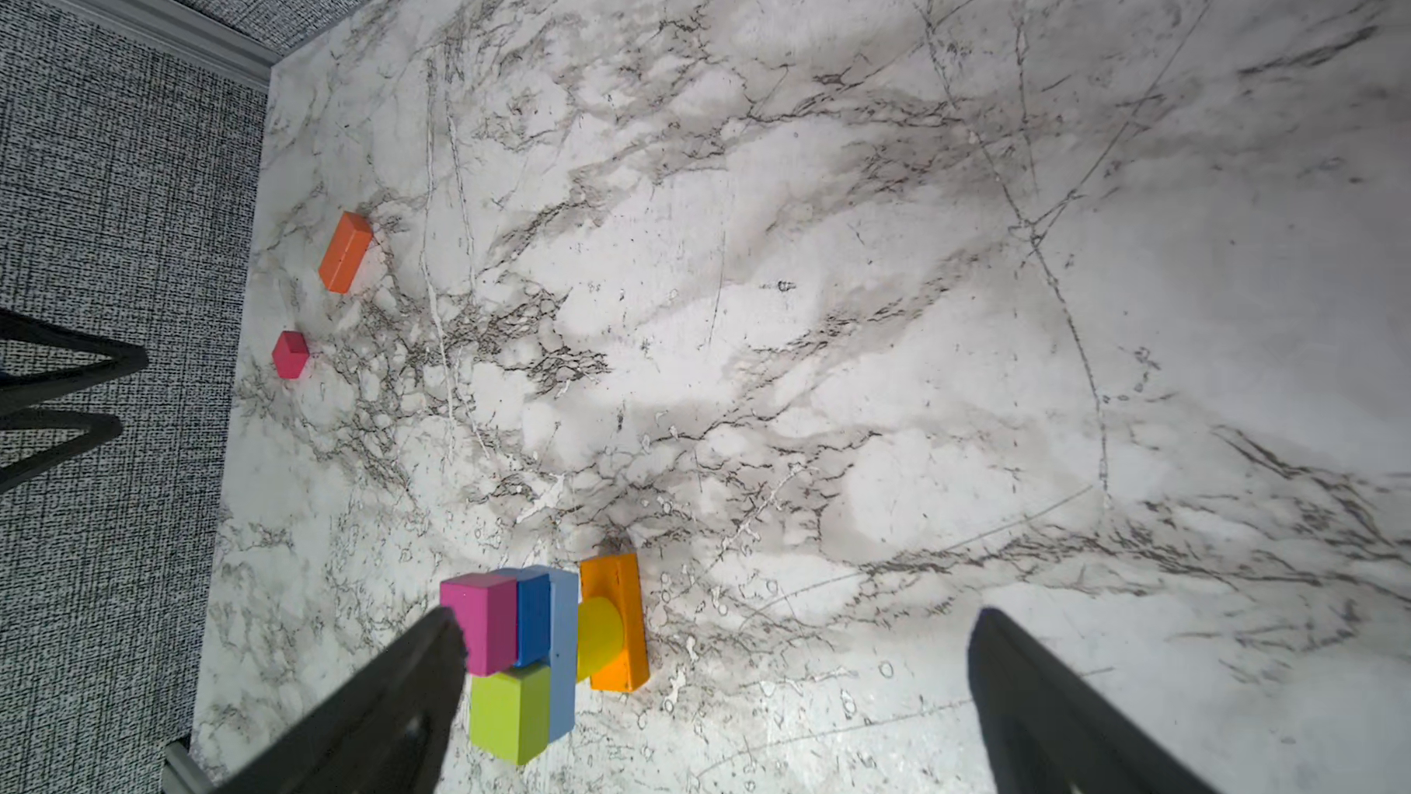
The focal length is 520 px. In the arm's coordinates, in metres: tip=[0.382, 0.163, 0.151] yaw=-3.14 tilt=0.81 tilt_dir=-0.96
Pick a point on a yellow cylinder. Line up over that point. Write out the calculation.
Yellow cylinder: pixel (602, 631)
Spot straight below the gripper: (886, 527)
Gap right in the image ~ -0.128 m
Gap up in the image ~ -0.050 m
Image right, in the arm's axes = (cos(yaw), sin(yaw)) = (cos(-3.14), sin(-3.14)) = (-1.000, -0.002)
Image up, in the arm's axes = (-sin(yaw), cos(yaw)) = (0.002, -1.000)
Move = gap right * image right + gap up * image up = -0.128 * (-1.000, -0.002) + (-0.050) * (0.002, -1.000) = (0.128, 0.050) m
Goal = tip + move = (0.382, 0.163) + (0.128, 0.050) = (0.510, 0.213) m
Distance to move = sqrt(0.128**2 + 0.050**2) = 0.137 m
Already lined up (within 0.02 m)? 0.137 >= 0.02, so no
